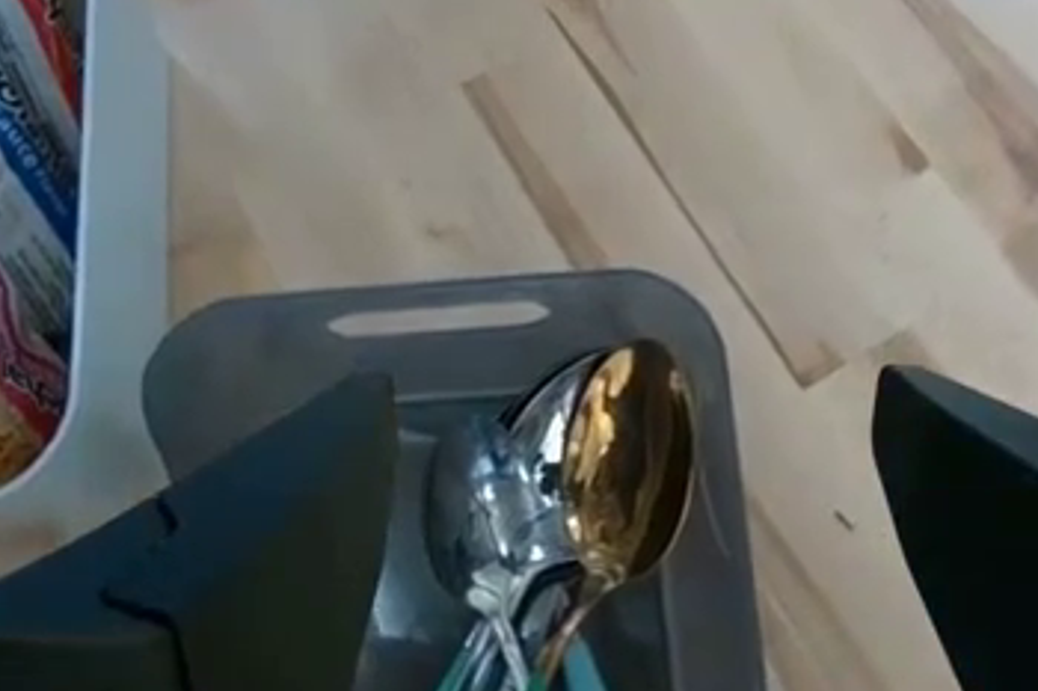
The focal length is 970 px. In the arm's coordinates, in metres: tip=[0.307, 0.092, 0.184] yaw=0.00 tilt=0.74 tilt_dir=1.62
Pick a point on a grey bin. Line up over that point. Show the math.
Grey bin: at (704, 372)
Going straight down, the gripper lands at: (631, 550)
Gap right in the picture: about 0.019 m
Gap up in the picture: about 0.042 m
Picture right, in the arm's axes = (cos(yaw), sin(yaw)) = (cos(0.00), sin(0.00)) = (1.000, 0.000)
Picture up, in the arm's axes = (-sin(yaw), cos(yaw)) = (0.000, 1.000)
Move = gap right * picture right + gap up * picture up = 0.019 * (1.000, 0.000) + 0.042 * (0.000, 1.000) = (0.019, 0.042) m
New position = tip + move = (0.307, 0.092) + (0.019, 0.042) = (0.326, 0.134) m
Length of the move = sqrt(0.019^2 + 0.042^2) = 0.046 m
Lined up before the move (within 0.02 m)? 0.046 >= 0.02, so no
